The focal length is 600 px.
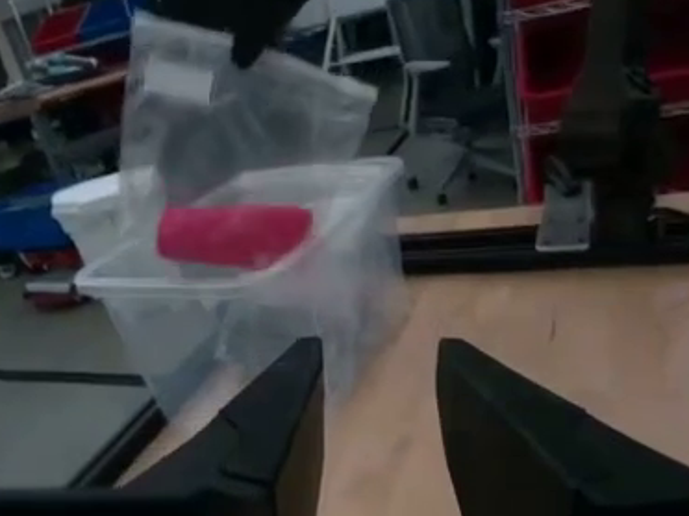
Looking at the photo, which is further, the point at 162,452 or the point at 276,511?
the point at 162,452

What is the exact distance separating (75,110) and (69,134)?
8.21 inches

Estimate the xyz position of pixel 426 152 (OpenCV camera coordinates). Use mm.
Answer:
(546, -701, 4015)

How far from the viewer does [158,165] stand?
0.44 m

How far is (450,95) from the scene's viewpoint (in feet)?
10.28

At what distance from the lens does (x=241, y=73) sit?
40.8 centimetres

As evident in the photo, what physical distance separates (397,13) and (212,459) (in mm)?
3561

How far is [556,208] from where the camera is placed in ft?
2.21

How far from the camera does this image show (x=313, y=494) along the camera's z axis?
9.2 centimetres

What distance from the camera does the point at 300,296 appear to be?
1.359 ft

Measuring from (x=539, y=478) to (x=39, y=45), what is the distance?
18.283 feet

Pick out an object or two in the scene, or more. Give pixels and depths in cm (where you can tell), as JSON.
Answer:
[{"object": "bandage", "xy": [230, 232], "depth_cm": 43.0}, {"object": "clear crinkly plastic bag", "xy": [228, 113]}]

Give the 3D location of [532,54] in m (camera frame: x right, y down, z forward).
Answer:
(0.567, -0.615, 1.824)

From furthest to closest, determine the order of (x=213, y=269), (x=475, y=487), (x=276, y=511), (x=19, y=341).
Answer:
(x=19, y=341)
(x=213, y=269)
(x=475, y=487)
(x=276, y=511)

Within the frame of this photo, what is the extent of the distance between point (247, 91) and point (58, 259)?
3.03 meters

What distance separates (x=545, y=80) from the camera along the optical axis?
1.84m

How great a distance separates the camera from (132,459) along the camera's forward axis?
0.46 m

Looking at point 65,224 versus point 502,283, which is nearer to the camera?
point 502,283
